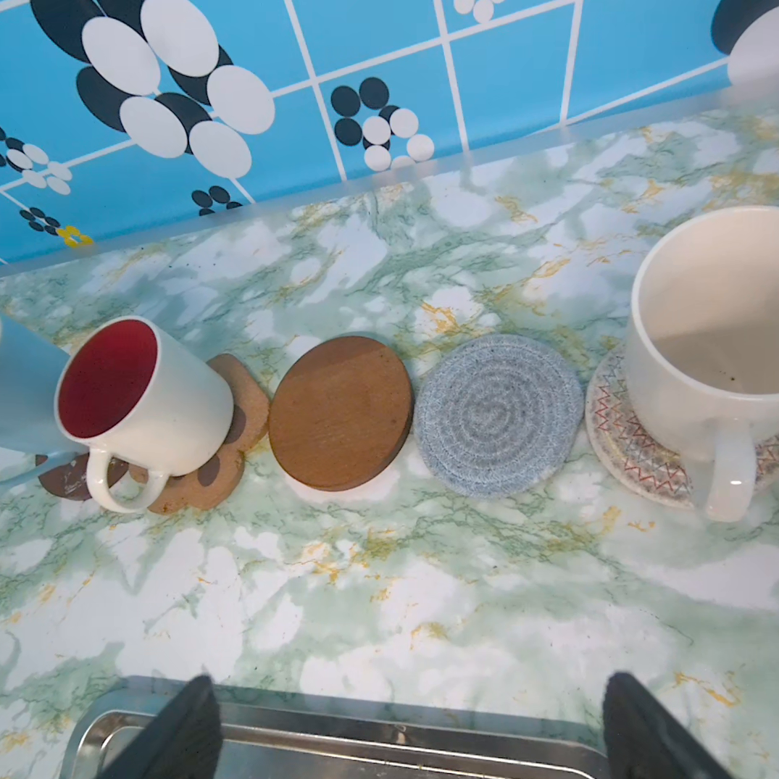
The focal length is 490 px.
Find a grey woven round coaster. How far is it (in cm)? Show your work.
Location: (498, 411)
Edges: (419, 443), (580, 386)
Span in the image = sqrt((580 - 419)^2 + (443 - 386)^2) = 171 px
Physical span ≈ 10.6 cm
Depth = focal length * physical span / span in the image = 490 * 10.6 / 171 = 30.4 cm
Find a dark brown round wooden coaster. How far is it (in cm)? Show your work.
Location: (343, 400)
Edges: (306, 485), (377, 341)
Span in the image = sqrt((377 - 306)^2 + (485 - 341)^2) = 161 px
Physical span ≈ 11.0 cm
Depth = focal length * physical span / span in the image = 490 * 11.0 / 161 = 33.5 cm
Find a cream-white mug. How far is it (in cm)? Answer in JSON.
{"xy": [754, 288], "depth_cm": 22.5}
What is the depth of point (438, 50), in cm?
37.9
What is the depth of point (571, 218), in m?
0.361
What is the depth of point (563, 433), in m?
0.297
